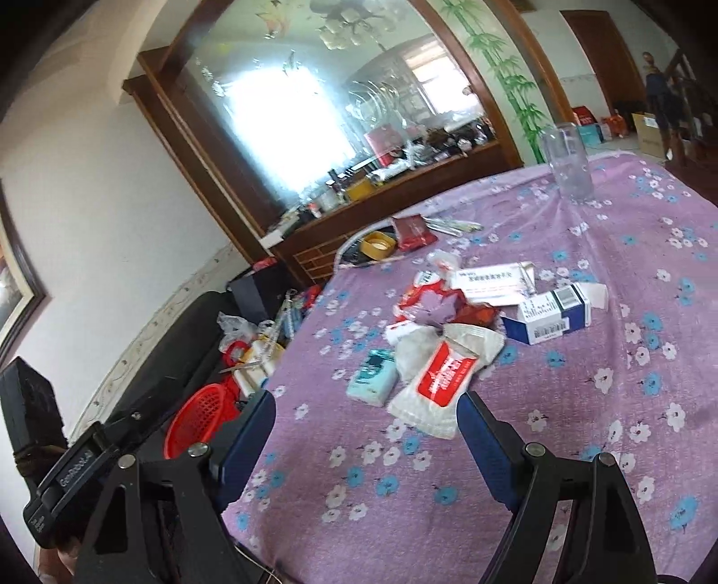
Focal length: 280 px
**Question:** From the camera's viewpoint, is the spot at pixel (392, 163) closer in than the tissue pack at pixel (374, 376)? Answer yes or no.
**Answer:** no

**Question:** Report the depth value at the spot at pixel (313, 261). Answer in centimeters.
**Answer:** 132.8

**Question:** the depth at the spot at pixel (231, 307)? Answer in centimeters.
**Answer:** 139.1

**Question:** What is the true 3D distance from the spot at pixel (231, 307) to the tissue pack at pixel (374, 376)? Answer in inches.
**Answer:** 51.2

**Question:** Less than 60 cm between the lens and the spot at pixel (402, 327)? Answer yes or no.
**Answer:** yes

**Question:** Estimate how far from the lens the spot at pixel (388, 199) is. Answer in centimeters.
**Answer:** 93.1

